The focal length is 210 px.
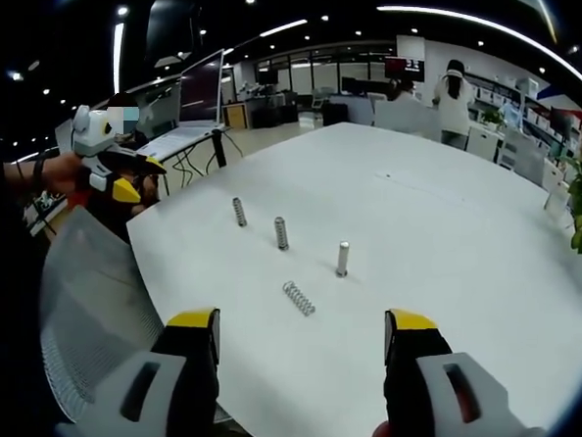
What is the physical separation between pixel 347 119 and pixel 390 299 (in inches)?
183.38

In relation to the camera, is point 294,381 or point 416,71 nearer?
point 294,381

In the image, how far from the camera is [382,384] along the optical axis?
0.150 m

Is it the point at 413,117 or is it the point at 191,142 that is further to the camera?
the point at 413,117

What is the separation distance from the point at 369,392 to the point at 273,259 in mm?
234

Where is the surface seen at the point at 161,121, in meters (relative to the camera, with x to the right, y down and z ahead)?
(-3.579, -2.661, 4.444)

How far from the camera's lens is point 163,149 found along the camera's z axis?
1.640ft

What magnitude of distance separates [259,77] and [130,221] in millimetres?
5553

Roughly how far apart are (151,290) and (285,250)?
0.245 metres

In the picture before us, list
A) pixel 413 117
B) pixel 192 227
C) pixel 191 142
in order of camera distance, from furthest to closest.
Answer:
1. pixel 413 117
2. pixel 191 142
3. pixel 192 227

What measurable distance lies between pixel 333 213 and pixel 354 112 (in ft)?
14.689

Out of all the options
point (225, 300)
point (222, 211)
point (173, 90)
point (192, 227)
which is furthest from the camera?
point (173, 90)

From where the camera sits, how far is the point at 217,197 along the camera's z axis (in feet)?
1.660

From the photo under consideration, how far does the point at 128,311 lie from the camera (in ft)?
0.873

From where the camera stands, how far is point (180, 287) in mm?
285

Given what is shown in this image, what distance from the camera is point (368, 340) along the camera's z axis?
0.197 m

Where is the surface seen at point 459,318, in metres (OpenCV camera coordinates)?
(0.222, 0.133, 0.183)

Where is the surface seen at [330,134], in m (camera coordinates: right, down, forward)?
(0.182, -0.391, 0.901)

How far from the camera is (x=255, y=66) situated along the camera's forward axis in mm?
4746

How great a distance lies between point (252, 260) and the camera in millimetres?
322

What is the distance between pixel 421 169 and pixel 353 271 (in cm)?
47.5

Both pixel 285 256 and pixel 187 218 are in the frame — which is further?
pixel 187 218

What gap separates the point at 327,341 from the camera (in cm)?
20.4
